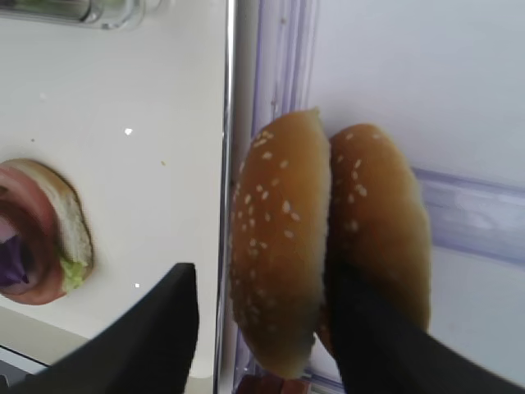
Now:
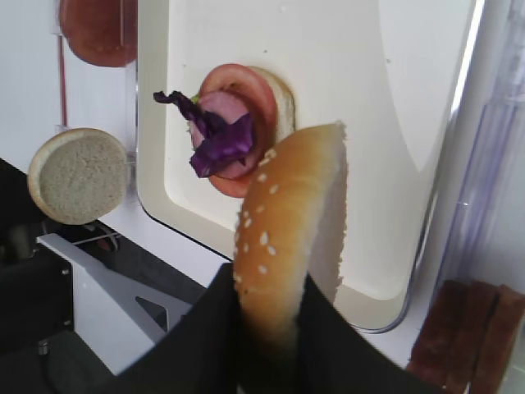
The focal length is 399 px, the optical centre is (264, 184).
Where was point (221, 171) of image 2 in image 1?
[4, 289]
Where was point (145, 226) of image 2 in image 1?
out of view
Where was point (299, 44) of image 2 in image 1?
[67, 137]
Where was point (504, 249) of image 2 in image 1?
hidden
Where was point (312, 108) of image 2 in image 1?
[99, 204]
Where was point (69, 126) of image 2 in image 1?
out of view
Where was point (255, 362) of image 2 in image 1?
moved
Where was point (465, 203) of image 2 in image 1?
hidden
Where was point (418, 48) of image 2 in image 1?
[188, 154]
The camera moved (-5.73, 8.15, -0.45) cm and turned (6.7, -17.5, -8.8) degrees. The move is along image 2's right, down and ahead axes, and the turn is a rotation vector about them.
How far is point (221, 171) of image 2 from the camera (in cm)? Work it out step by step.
Same point in image 1: (4, 289)
Lens distortion: small
Without the rotation = (4, 289) rotated by (-6.7, 17.5, 8.8) degrees = (133, 294)
Parallax in y = 294 - 171 = 123 px
Pixels from centre = 294 - 184 = 110 px
Depth = (focal length * move down - pixels from centre * move ahead) / parallax = (399 * 8.15 - 110 * (-0.45)) / 123 = (3251.85 - (-49.5)) / 123 = 3301.35 / 123 = 26.8 cm
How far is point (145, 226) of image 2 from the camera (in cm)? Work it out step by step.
Same point in image 1: out of view, so can't triangulate
Estimated depth: about 41.4 cm
